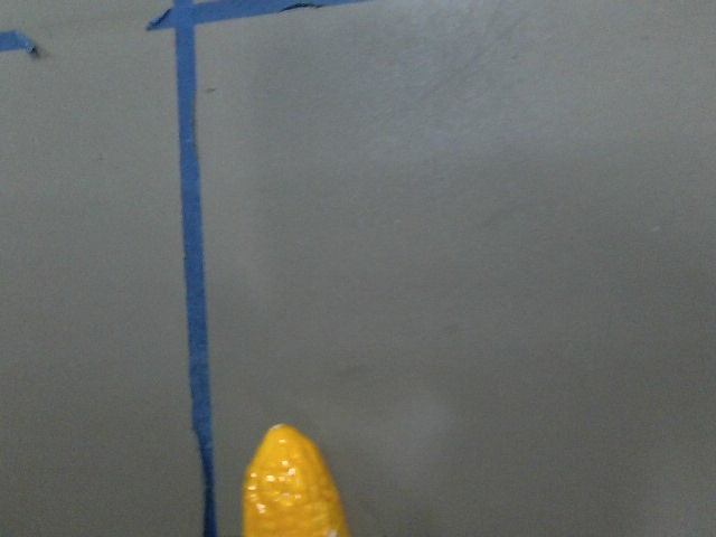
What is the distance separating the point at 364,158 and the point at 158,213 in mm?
101

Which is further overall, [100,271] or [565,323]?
[100,271]

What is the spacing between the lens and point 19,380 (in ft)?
0.825

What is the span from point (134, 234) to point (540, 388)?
197 mm

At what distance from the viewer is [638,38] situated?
0.217 metres

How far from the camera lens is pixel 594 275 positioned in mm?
216

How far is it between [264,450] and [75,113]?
0.606ft

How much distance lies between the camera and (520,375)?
219mm

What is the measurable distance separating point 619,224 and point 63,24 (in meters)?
0.277

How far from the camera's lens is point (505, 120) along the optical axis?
223 mm

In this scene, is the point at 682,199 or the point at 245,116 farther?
the point at 245,116

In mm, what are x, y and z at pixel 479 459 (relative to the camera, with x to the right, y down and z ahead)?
(51, 82, 220)

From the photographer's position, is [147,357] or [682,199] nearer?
[682,199]

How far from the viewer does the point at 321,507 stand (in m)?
0.211

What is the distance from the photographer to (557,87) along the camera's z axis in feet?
0.723

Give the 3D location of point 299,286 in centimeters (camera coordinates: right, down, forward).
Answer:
(-2.7, 0.9, 23.3)

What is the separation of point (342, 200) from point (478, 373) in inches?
3.76

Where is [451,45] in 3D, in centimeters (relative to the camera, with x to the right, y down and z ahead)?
(4.0, -9.7, 22.7)

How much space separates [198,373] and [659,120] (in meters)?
0.229

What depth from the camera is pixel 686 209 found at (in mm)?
212

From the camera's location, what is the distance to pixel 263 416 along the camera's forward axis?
9.16 inches
